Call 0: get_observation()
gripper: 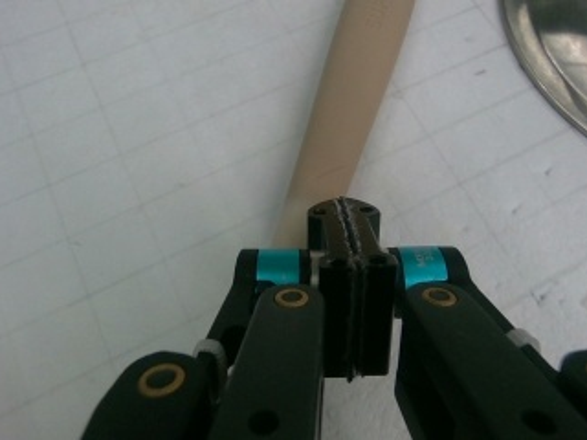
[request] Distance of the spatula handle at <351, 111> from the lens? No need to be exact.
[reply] 11 cm, roughly.
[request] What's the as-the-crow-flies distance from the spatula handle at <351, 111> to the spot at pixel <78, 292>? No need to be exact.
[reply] Close to 9 cm.
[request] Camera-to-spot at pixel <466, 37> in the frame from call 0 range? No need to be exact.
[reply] Around 15 cm.
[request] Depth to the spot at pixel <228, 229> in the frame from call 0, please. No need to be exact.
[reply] Estimated at 12 cm.
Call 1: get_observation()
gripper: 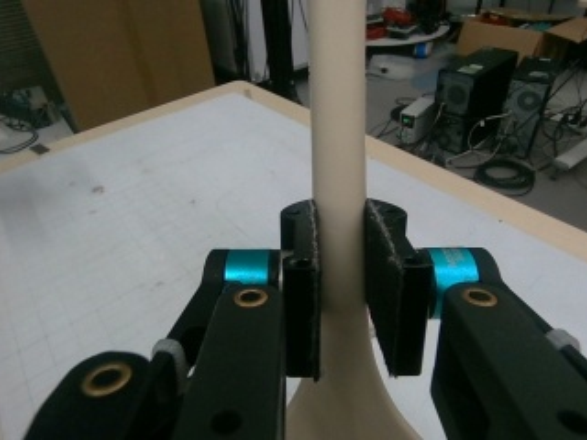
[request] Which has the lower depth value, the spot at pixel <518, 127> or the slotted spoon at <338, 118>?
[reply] That's the slotted spoon at <338, 118>.
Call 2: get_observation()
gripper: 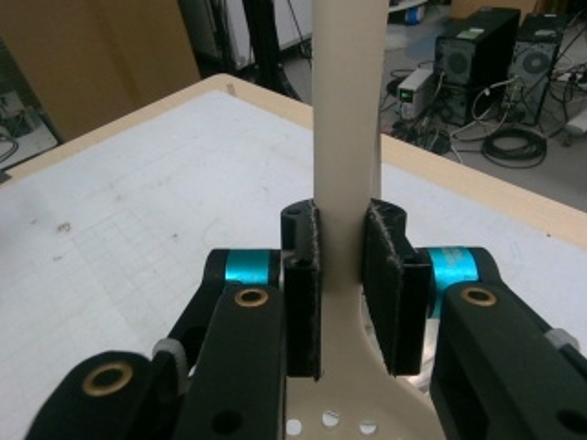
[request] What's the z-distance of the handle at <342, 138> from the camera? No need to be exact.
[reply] I'd estimate 9 cm.
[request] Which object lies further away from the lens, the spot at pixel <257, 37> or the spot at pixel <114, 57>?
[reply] That's the spot at pixel <114, 57>.
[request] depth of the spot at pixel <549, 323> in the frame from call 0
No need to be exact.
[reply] Estimated at 11 cm.
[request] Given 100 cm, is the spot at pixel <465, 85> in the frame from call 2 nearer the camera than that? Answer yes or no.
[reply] No
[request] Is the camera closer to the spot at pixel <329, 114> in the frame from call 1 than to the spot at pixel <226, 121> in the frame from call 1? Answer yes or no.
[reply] Yes
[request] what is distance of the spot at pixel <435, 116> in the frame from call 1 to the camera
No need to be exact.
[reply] Depth: 178 cm.
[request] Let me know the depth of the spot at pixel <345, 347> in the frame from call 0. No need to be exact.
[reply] I'd say 7 cm.
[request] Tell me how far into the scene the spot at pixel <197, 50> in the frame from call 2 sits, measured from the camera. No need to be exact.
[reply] It's roughly 225 cm from the lens.
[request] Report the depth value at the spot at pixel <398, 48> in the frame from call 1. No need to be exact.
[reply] Its depth is about 278 cm.
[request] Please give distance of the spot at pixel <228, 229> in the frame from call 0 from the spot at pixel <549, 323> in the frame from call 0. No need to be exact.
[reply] Just about 10 cm.
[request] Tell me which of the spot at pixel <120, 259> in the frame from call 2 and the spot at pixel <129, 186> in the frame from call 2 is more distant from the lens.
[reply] Farther: the spot at pixel <129, 186> in the frame from call 2
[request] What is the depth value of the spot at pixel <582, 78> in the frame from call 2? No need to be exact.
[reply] Depth: 168 cm.
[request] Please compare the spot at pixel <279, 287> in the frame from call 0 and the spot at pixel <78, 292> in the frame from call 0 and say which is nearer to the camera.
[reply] The spot at pixel <279, 287> in the frame from call 0, I think.
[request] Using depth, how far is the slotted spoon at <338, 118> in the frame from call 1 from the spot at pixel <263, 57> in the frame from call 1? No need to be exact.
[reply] approx 184 cm
